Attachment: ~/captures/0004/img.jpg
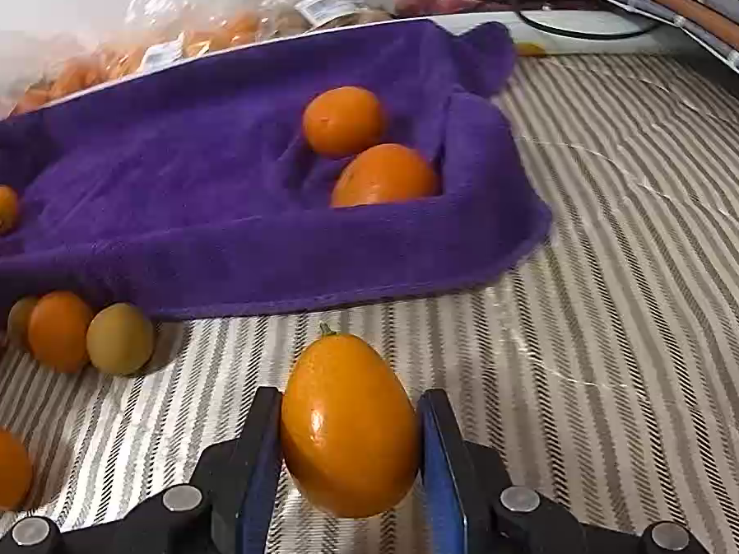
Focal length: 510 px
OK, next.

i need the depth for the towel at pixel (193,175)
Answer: 0.271 metres.
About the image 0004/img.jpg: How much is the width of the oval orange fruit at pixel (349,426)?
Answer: 0.030 metres.
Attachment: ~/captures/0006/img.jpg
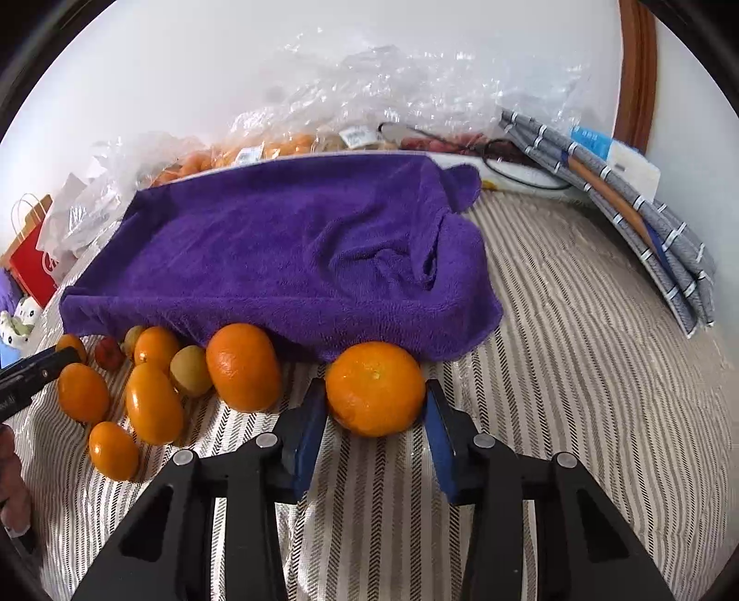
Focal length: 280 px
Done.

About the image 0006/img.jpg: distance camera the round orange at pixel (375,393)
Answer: 0.100 metres.
